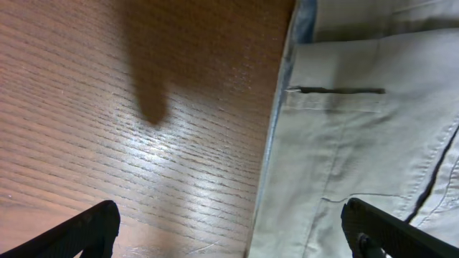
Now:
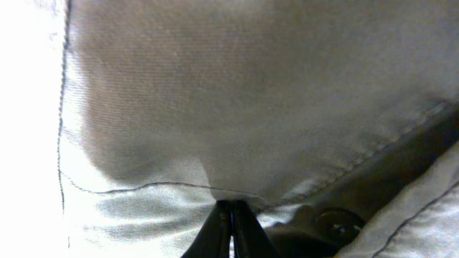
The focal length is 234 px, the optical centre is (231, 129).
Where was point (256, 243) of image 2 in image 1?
on the gripper
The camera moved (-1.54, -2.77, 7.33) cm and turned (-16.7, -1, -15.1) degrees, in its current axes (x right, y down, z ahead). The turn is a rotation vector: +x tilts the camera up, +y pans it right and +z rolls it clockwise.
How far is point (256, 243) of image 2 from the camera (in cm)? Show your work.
Match in image 1: it moves with the camera, so can't triangulate
Estimated depth ≈ 6.0 cm
